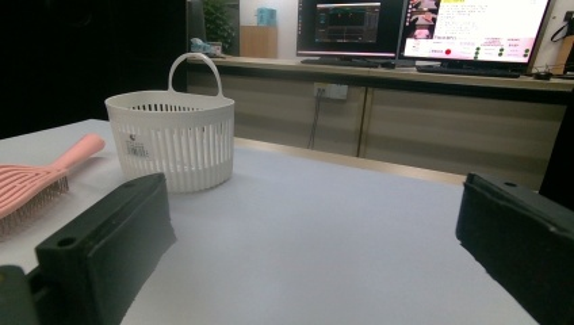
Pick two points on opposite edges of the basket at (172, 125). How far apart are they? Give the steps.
Physical size ≈ 13.9 cm
Edge pixels: (116, 141), (232, 111)
Size in pixels = √((232 - 116)² + (141 - 111)²) = 120 px
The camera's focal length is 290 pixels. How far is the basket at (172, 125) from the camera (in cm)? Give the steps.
Distance = focal length · physical size / size in pixels = 290 · 13.9 / 120 = 33.6 cm
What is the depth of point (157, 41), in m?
1.326
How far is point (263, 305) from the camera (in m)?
0.206
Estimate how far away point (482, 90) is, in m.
1.266
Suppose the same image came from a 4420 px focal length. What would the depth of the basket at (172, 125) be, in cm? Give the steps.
Distance = focal length · physical size / size in pixels = 4420 · 13.9 / 120 = 512.0 cm
